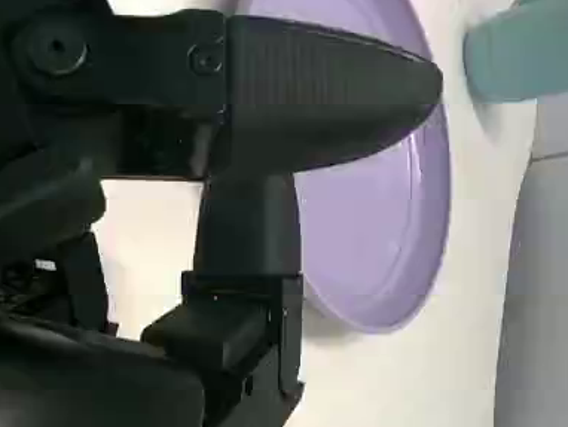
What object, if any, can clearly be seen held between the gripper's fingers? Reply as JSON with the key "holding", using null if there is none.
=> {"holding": null}
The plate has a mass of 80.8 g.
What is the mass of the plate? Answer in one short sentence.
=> The plate has a mass of 80.8 g.
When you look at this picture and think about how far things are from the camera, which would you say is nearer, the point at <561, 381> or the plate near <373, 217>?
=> The plate near <373, 217>.
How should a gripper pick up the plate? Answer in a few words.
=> Pinch it gently by the rim.
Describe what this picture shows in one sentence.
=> A black robotic gripper is in front of a purple plate on a white surface, with a teal object and a grey area partly visible at the right.
